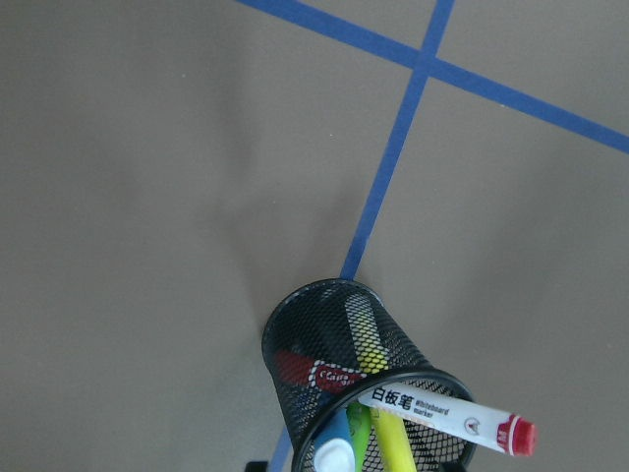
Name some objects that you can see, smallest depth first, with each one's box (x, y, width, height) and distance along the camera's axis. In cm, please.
1. blue marker: [314, 408, 41, 64], 18.6 cm
2. yellow highlighter: [345, 294, 72, 178], 21.8 cm
3. green marker: [346, 402, 26, 70], 22.8 cm

